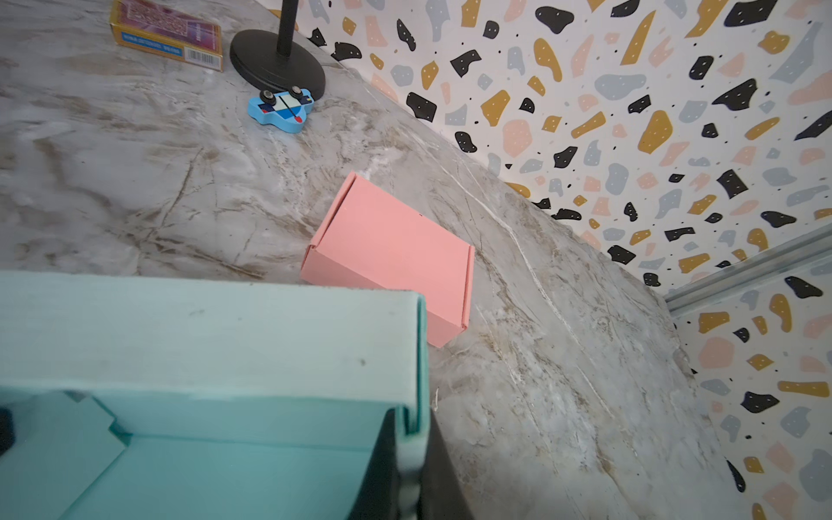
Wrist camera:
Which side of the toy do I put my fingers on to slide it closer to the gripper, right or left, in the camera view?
Left.
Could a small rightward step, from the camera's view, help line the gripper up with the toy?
No.
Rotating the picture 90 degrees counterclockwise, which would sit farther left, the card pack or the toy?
The card pack.
